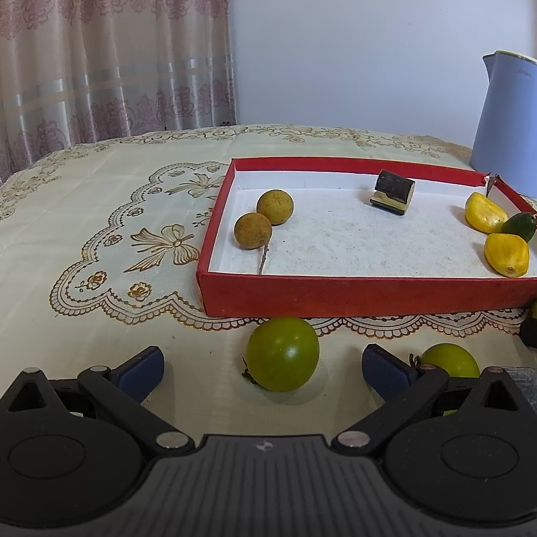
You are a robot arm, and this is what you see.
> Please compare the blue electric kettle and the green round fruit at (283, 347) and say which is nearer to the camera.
green round fruit
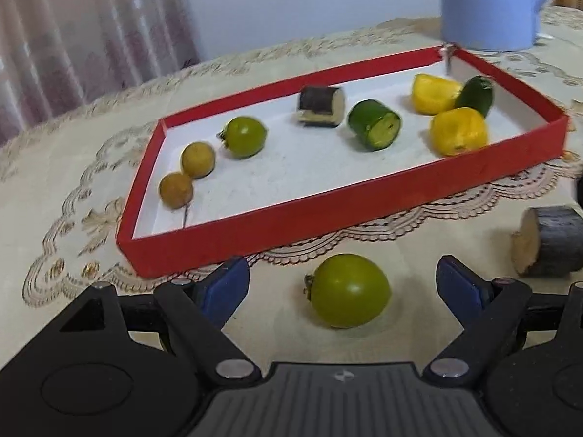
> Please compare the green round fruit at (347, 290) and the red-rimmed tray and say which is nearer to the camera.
green round fruit
